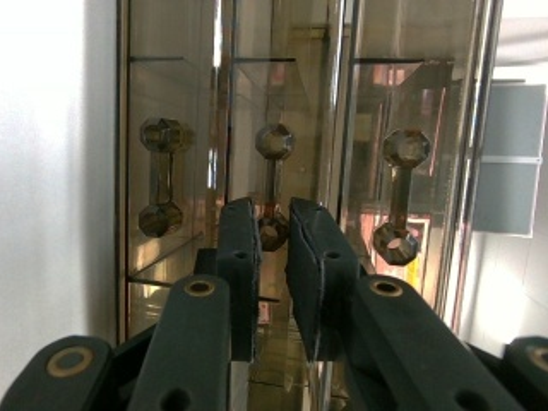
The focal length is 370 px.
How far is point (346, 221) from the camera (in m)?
0.09
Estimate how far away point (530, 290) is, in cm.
237.1
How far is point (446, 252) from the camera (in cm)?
9.1
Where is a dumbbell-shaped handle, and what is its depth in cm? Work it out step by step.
Position in the image: (165, 134)
Endpoints: (164, 235), (166, 119)
Apparent size = √((166 − 164)² + (235 − 119)²) = 116 px
True size ≈ 3.4 cm
Depth = focal length × true size ÷ apparent size = 370 × 3.4 ÷ 116 = 10.8 cm
